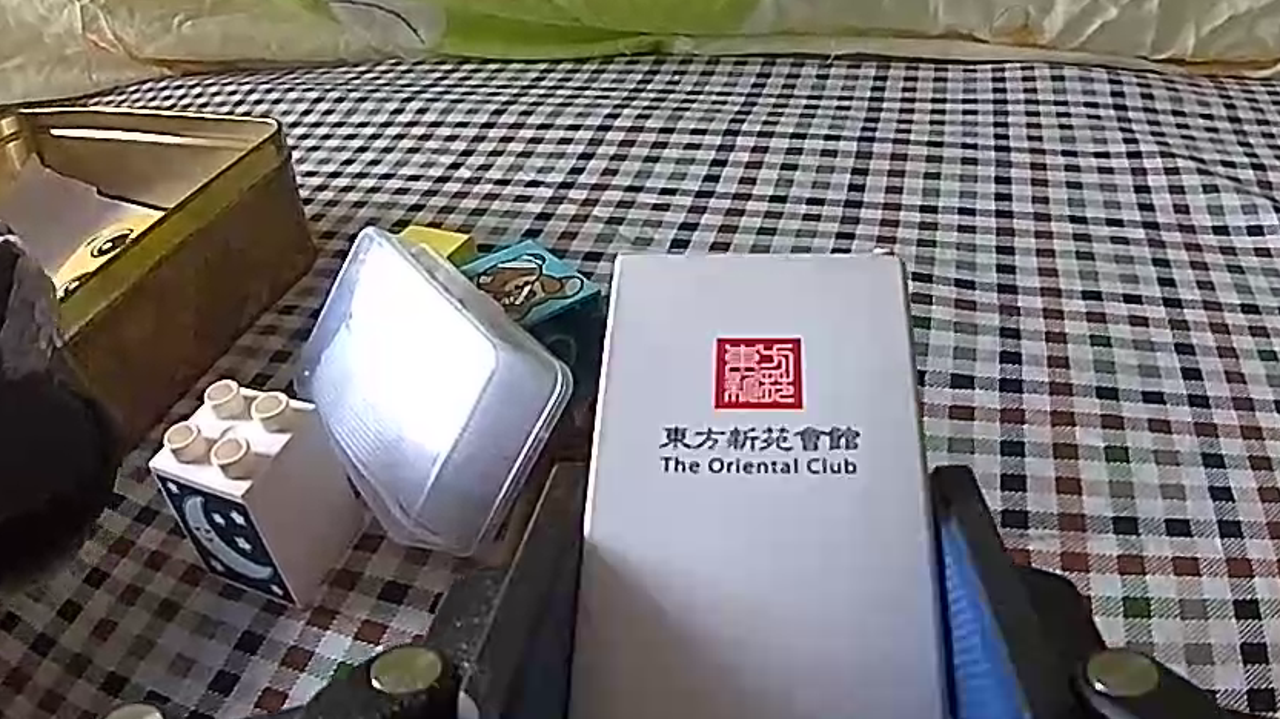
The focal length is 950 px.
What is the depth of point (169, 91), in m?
0.485
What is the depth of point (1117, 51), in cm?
43.0
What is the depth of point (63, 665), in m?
0.162
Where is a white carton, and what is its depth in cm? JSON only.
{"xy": [758, 621], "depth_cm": 9.7}
